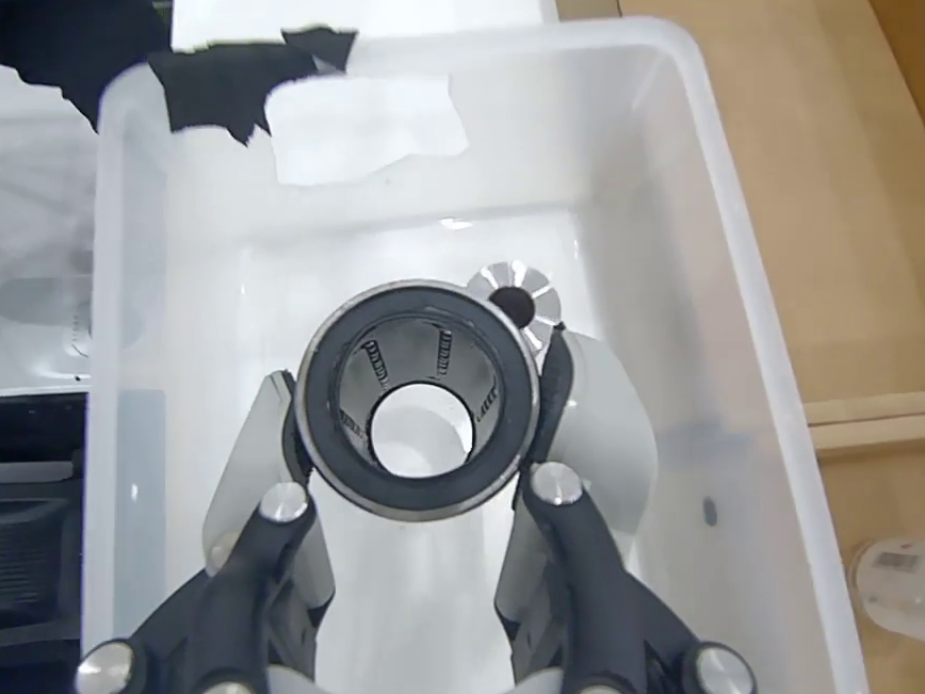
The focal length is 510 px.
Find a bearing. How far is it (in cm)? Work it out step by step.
Location: (343, 471)
Edge pixels: (294, 401), (538, 401)
Span in the image = 538 - 294 = 244 px
Physical span ≈ 5.1 cm
Depth = focal length · physical span / span in the image = 510 · 5.1 / 244 = 10.7 cm
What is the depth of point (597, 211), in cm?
24.3
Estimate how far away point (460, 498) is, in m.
0.101
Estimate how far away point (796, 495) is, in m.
0.130
